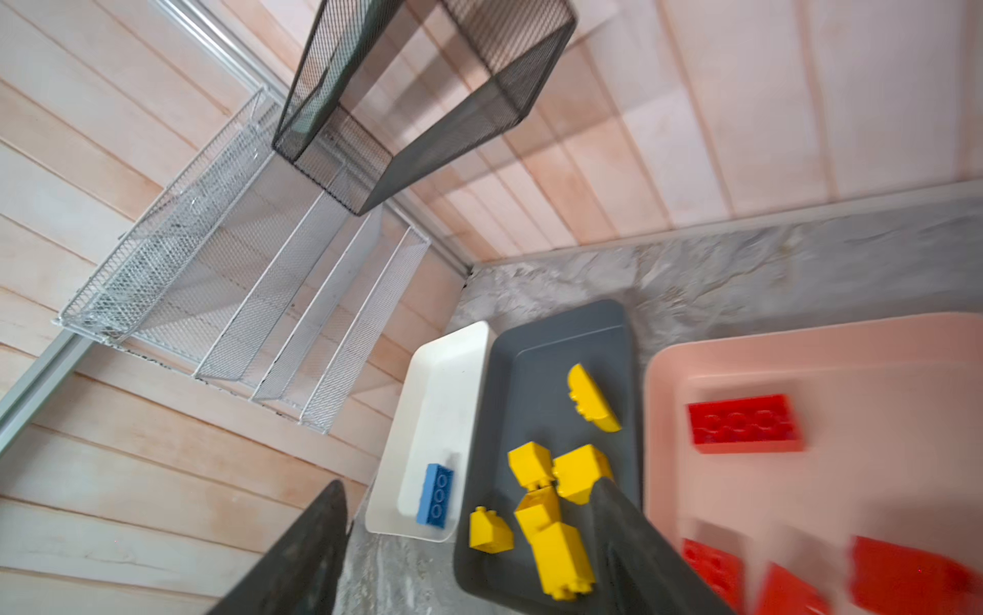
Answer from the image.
(1) If this photo were flipped vertically, which side of the yellow lego at <585, 393> would the blue lego at <431, 515> appear on, right or left?
Solution: left
(2) After rotating the picture a whole turn, is the blue lego at <431, 515> on the right or left of the yellow lego at <585, 393>?
Solution: left
(3) If a printer prints this photo starting from its top edge, which of the yellow lego at <585, 393> or the blue lego at <431, 515> gets printed first?
Solution: the yellow lego
(4) A horizontal line sweeps up the photo from the bottom edge. Which of the blue lego at <431, 515> or the yellow lego at <585, 393> does it touch first?
Solution: the blue lego
